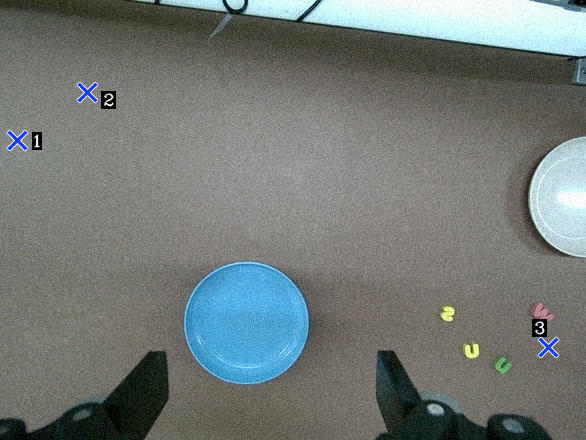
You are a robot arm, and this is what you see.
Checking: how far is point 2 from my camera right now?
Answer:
0.570 m.
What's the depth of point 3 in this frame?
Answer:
0.606 m.
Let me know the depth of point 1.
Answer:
0.569 m.
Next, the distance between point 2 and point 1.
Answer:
0.136 m.
